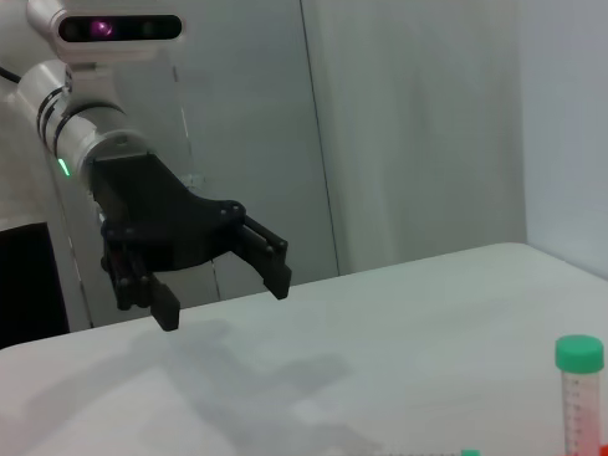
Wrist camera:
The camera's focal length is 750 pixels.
please estimate depth for the spot at (136, 90)
Answer:
1.90 m.
How far off is the spot at (596, 203) from the spot at (223, 118)?
Answer:
1.30 m.
Of the spot at (596, 203) and the spot at (446, 393), which lies nearer to the camera?
Answer:
The spot at (446, 393).
From the camera, how far is the spot at (417, 204)?
Answer:
1.37 m.
Estimate the camera's range to the spot at (223, 118).
Answer:
1.93 m.
Find the distance between the spot at (195, 127) and the camera.
Answer:
1.94 m.
More than 4.4 m between the camera and the spot at (276, 44)? Write 1 for yes and 0 for no.
Answer:
0
